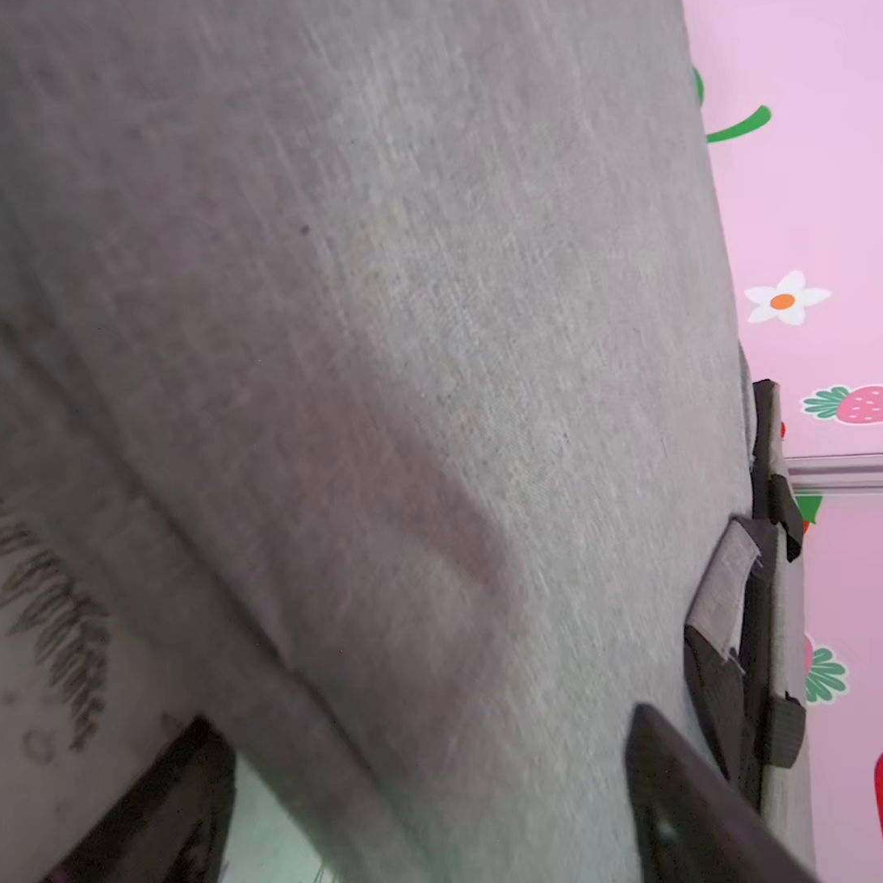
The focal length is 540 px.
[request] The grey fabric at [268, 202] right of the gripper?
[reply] No
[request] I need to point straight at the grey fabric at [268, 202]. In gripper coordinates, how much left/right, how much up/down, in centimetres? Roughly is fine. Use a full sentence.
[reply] In the gripper's frame, pointing the fingers straight at the grey fabric at [268, 202] calls for a shift of 2 cm left and 8 cm up.
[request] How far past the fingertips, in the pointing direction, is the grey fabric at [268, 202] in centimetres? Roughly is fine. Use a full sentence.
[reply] Counting only the direction the gripper points, the grey fabric at [268, 202] is ahead of the jaw tips by 2 cm.
